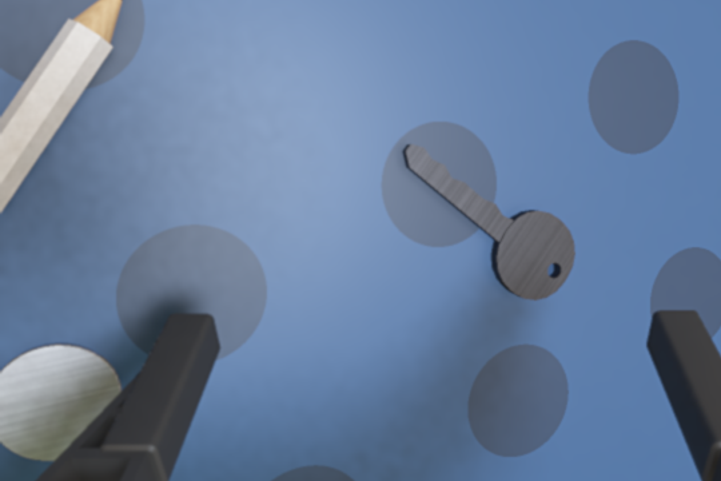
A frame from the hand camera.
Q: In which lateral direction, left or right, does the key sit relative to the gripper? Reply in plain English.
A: The answer is right.
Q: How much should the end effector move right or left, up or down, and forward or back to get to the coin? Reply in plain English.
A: It's 7.3 cm left, 1.5 cm down and 0.3 cm back.
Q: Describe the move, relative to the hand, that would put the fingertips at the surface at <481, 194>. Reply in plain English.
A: Move the gripper 1.2 cm right, 0.2 cm up and 4.7 cm forward.
